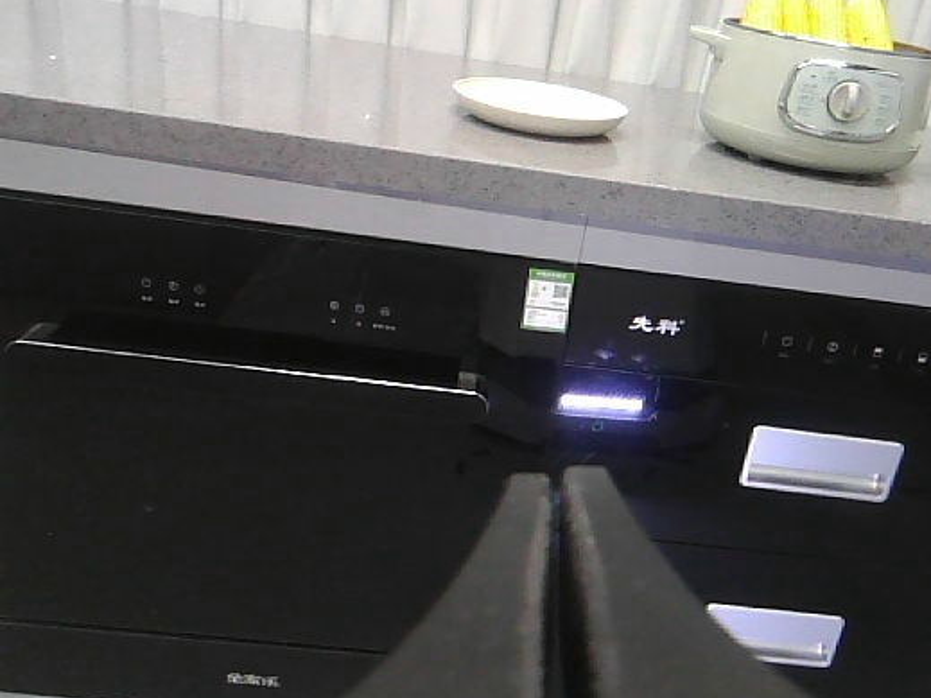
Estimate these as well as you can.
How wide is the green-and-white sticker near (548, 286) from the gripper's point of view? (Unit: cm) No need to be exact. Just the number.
4
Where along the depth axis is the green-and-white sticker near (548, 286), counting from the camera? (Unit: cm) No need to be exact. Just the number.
87
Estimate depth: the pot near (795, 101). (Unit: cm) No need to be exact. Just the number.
95
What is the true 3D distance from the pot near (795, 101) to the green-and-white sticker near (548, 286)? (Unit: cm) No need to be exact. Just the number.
34
